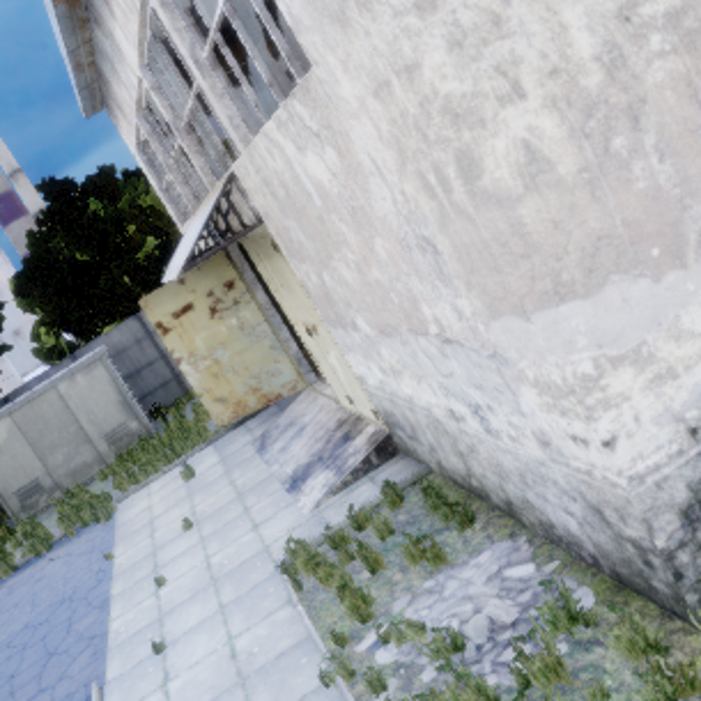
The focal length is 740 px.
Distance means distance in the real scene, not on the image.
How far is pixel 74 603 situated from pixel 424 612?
8.55 meters

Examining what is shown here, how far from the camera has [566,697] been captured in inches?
250

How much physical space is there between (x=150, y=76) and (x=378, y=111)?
9.09m

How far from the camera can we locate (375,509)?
11073 mm

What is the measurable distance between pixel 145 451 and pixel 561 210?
1747cm

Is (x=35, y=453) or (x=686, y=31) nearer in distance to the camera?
(x=686, y=31)

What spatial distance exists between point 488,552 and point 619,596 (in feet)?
5.83

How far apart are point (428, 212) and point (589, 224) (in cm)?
116

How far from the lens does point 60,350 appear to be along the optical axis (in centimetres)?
3326

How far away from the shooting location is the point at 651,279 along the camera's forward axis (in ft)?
19.4

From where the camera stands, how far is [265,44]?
65.3 feet

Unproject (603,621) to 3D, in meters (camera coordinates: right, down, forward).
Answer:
(2.12, 2.37, 6.94)

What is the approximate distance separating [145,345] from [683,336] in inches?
920

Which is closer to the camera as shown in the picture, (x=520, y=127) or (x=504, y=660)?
(x=520, y=127)

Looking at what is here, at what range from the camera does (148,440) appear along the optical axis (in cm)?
2201

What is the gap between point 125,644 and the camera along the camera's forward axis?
11011 millimetres

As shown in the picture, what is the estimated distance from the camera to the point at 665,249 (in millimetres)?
5923

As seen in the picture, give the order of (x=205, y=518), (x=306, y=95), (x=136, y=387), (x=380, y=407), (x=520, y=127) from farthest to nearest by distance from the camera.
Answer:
(x=136, y=387) > (x=205, y=518) > (x=380, y=407) > (x=306, y=95) > (x=520, y=127)

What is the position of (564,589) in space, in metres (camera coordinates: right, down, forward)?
(1.81, 2.12, 6.98)

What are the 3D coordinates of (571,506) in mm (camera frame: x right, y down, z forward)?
(1927, 1428, 7191)

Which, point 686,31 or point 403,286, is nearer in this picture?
point 686,31

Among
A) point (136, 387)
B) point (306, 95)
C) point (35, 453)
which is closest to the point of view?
point (306, 95)

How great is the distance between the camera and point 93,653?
37.0 feet
